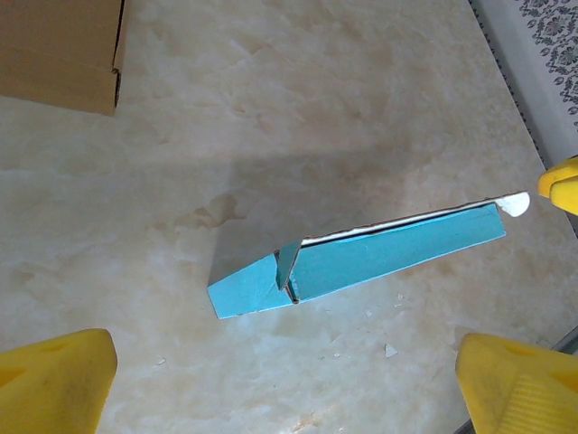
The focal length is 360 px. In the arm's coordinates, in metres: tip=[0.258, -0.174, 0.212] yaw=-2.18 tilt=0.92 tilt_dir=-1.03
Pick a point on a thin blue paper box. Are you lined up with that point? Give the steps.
Thin blue paper box: pixel (310, 268)
Where the gripper would land if lowered vertically: (156, 351)
Gap right in the image ≈ 0.050 m
Gap up in the image ≈ 0.040 m
Image right, in the arm's axes = (cos(yaw), sin(yaw)) = (cos(-2.18), sin(-2.18)) = (-0.572, -0.820)
Image up, in the arm's axes = (-sin(yaw), cos(yaw)) = (0.820, -0.572)
Move = gap right · image right + gap up · image up = 0.050 · (-0.572, -0.820) + 0.040 · (0.820, -0.572) = (0.004, -0.064) m
New position = tip + move = (0.258, -0.174) + (0.004, -0.064) = (0.262, -0.238) m
Distance to move = √(0.004² + (-0.064)²) = 0.064 m
Lined up (within 0.02 m)? 0.064 ≥ 0.02, so no
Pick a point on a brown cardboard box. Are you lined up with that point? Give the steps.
Brown cardboard box: pixel (60, 45)
Where the gripper would land if lowered vertically: (156, 351)
Gap right in the image ≈ -0.097 m
Gap up in the image ≈ 0.192 m
Image right, in the arm's axes = (cos(yaw), sin(yaw)) = (cos(-2.18), sin(-2.18)) = (-0.572, -0.820)
Image up, in the arm's axes = (-sin(yaw), cos(yaw)) = (0.820, -0.572)
Move = gap right · image right + gap up · image up = -0.097 · (-0.572, -0.820) + 0.192 · (0.820, -0.572) = (0.213, -0.030) m
New position = tip + move = (0.258, -0.174) + (0.213, -0.030) = (0.471, -0.204) m
Distance to move = √(0.213² + (-0.030)²) = 0.215 m
Lined up (within 0.02 m)? 0.215 ≥ 0.02, so no
